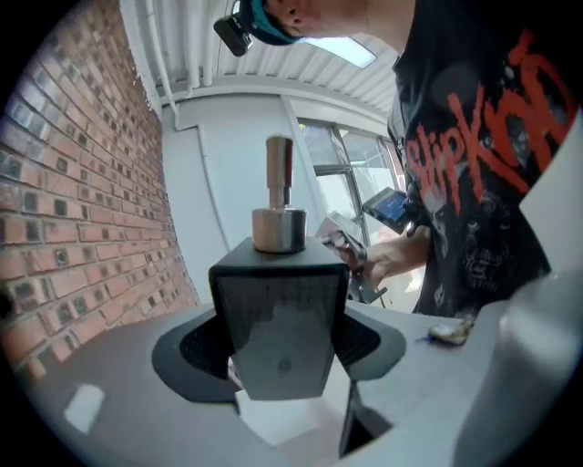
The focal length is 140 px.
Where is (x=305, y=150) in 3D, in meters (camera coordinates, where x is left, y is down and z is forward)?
(-0.133, -0.875, 1.374)

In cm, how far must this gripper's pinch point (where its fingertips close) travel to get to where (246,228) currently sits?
111.4

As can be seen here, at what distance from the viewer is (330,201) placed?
1.92m

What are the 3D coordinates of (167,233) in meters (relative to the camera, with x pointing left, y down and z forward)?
(0.882, 0.019, 0.766)

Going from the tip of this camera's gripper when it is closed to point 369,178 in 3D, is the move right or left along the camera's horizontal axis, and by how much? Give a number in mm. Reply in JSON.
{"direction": "right", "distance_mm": 1399}

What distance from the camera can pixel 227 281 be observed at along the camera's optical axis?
62 millimetres

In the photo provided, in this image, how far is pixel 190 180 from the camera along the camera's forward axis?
0.97m

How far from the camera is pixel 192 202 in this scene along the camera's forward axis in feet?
3.21

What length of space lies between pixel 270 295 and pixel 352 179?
2.38m

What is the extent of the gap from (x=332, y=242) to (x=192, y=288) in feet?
3.88

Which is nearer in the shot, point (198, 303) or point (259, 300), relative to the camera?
point (259, 300)

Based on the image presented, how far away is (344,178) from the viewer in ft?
6.79

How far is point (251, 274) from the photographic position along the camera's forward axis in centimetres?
6.2

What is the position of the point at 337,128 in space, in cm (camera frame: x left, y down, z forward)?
(-74.5, -174.4, 195.4)

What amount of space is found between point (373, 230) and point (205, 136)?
262.2 centimetres

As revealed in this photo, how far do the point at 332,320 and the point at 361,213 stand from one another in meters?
2.30

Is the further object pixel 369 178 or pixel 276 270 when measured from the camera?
pixel 369 178

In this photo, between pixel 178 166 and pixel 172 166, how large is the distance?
0.06 metres

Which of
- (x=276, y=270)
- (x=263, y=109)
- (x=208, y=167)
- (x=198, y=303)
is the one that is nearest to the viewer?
(x=276, y=270)

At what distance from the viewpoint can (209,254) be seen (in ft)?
3.35

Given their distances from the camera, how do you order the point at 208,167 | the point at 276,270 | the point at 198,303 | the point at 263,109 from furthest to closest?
the point at 263,109
the point at 208,167
the point at 198,303
the point at 276,270

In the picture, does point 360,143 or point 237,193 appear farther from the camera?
point 360,143

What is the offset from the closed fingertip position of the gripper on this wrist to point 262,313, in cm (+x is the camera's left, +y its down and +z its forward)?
(2.4, -1.0, -4.4)

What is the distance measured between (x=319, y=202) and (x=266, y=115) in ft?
3.70

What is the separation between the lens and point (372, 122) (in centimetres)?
199.6

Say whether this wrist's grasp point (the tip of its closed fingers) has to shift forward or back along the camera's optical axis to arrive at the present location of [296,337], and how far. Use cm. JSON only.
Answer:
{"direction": "back", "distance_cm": 4.0}

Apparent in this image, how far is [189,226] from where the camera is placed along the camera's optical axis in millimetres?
969
